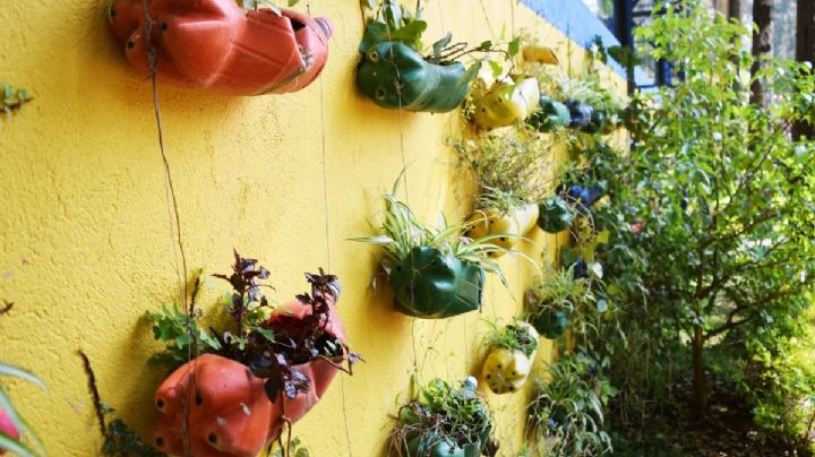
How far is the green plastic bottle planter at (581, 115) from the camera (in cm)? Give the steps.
Opposite edges: (568, 109), (594, 109)
True size ≈ 14.8 cm
Size in pixels = 594 − 568 = 26 px
Focal length ≈ 770 px
Distance = focal length × true size / size in pixels = 770 × 14.8 / 26 = 438.3 cm
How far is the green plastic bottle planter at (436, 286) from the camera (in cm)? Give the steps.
Opposite edges: (388, 280), (484, 280)
True size ≈ 29.3 cm
Size in pixels = 484 − 388 = 96 px
Distance = focal length × true size / size in pixels = 770 × 29.3 / 96 = 235.0 cm
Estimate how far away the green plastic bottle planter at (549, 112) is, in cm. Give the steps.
Opposite edges: (539, 103), (570, 122)
True size ≈ 18.2 cm
Size in pixels = √((570 − 539)² + (122 − 103)²) = 36 px
Distance = focal length × true size / size in pixels = 770 × 18.2 / 36 = 389.3 cm
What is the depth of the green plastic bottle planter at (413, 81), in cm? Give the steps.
Opposite edges: (357, 63), (464, 99)
True size ≈ 33.0 cm
Size in pixels = √((464 − 357)² + (99 − 63)²) = 113 px
Distance = focal length × true size / size in pixels = 770 × 33.0 / 113 = 224.9 cm
